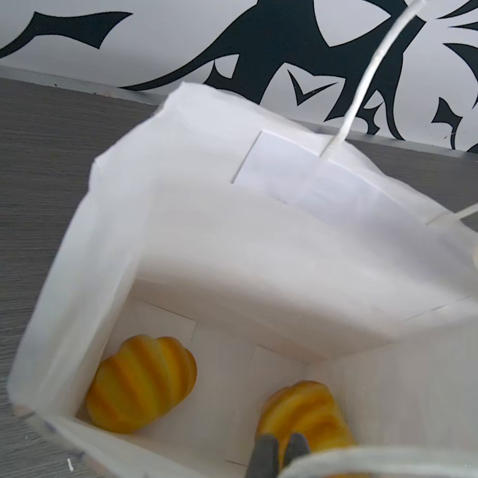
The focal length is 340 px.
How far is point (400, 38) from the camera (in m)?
0.476
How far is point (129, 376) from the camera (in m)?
0.272
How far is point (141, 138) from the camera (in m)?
0.140
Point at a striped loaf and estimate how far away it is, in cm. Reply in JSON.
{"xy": [146, 379], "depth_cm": 27.5}
